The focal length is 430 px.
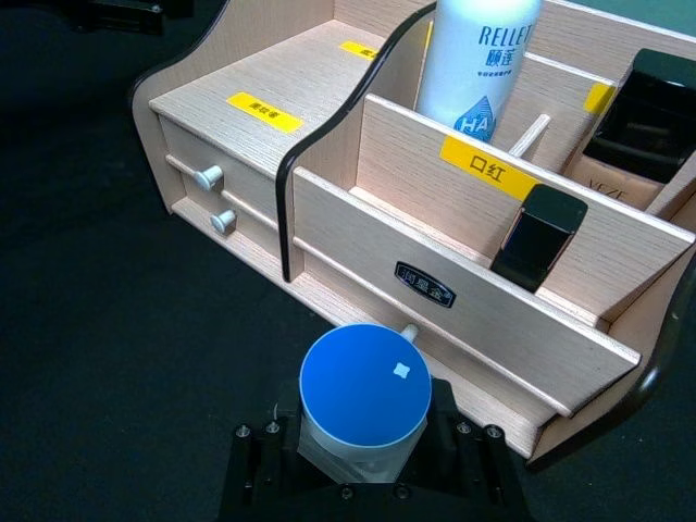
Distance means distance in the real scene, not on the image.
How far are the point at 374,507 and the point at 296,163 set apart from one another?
14.9 cm

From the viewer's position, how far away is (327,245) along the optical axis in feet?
0.724

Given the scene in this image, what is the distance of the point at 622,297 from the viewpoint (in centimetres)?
19.5

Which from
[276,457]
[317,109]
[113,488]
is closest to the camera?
[276,457]

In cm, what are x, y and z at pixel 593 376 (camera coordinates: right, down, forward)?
(9.4, 4.4, 16.0)

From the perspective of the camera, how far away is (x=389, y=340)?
6.25 inches

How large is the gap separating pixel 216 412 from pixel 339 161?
14.6 cm

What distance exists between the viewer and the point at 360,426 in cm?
14.3

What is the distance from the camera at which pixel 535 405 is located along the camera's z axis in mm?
199

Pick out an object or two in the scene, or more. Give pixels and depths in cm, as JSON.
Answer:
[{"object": "blue-capped container", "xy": [362, 388], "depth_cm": 14.9}]

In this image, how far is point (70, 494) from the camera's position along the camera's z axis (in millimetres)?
189

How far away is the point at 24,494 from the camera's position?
0.188m

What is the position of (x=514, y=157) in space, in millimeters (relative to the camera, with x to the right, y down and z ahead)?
(77, -47, 194)

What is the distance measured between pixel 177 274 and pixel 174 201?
60 mm

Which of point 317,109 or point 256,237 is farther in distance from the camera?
point 256,237

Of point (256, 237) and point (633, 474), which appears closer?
point (633, 474)

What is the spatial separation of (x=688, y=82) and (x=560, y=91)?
2.47 inches

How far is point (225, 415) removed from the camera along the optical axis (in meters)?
0.214
